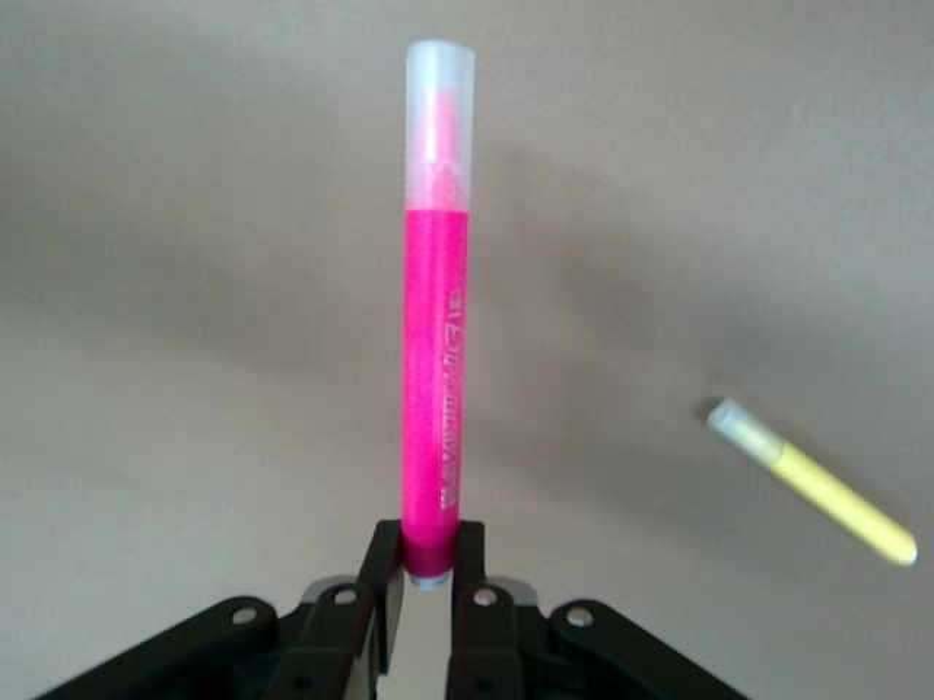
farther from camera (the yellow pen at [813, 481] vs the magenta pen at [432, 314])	The yellow pen
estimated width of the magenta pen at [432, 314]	1.4 centimetres
